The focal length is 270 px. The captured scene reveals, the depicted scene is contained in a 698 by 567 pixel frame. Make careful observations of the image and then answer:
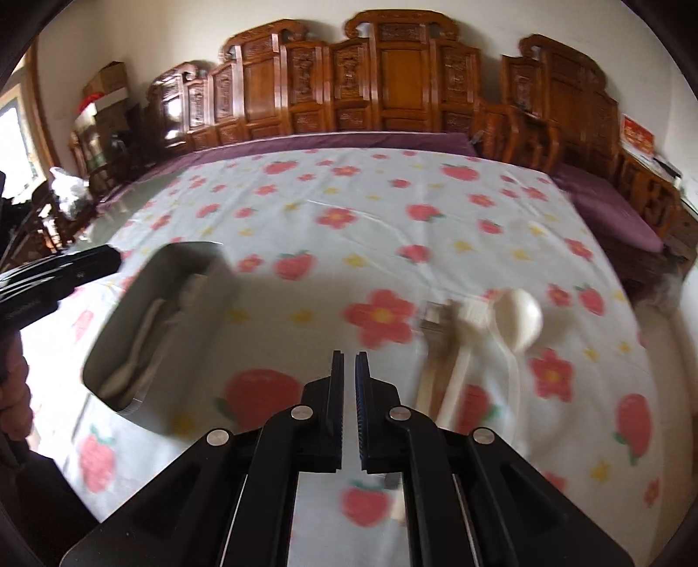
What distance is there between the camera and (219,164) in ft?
2.077

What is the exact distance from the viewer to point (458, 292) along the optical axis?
0.870 ft

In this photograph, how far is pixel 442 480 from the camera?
0.050 m

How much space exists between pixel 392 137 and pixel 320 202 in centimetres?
75.7

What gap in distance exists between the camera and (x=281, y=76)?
965mm

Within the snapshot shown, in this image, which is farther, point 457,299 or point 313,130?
point 313,130

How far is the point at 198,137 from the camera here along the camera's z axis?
4.041ft

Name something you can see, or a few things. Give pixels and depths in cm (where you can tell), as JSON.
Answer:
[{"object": "white spoon", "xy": [519, 319], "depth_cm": 21.6}, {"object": "tray", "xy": [210, 257]}]

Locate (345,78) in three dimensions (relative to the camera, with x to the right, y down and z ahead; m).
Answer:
(-0.008, -0.982, 0.930)

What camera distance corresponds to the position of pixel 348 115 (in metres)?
1.040

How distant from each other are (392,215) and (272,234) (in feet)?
0.560

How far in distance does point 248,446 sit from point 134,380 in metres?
0.260

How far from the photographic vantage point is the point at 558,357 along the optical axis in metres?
0.199

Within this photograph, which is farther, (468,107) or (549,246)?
(468,107)

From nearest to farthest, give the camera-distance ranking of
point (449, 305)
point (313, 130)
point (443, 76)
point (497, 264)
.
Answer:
point (449, 305) → point (497, 264) → point (443, 76) → point (313, 130)

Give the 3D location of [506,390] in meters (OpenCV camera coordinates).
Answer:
(0.135, 0.082, 0.189)

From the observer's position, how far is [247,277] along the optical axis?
30.7 cm

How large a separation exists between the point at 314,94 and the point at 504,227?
114.2cm
